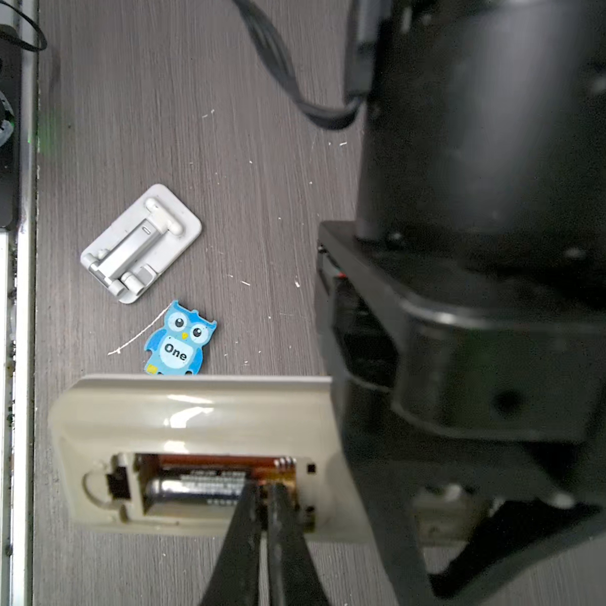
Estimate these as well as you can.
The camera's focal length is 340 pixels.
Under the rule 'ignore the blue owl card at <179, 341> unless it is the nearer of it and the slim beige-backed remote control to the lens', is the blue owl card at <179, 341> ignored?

Yes.

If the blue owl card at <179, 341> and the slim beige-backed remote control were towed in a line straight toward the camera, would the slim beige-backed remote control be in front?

Yes.

